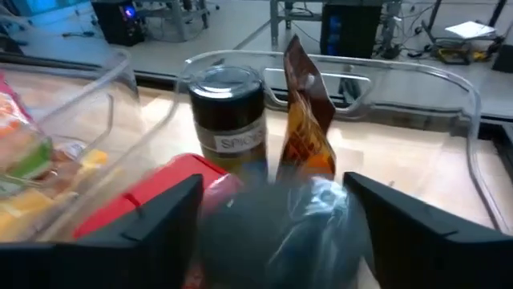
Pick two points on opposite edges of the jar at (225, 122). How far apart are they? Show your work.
Actual span ≈ 4.1 cm
Edges: (196, 125), (265, 120)
Span in the image = √((265 - 196)² + (125 - 120)²) = 69 px
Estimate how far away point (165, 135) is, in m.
0.298
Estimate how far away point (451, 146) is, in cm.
25.4
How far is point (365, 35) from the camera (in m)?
2.391
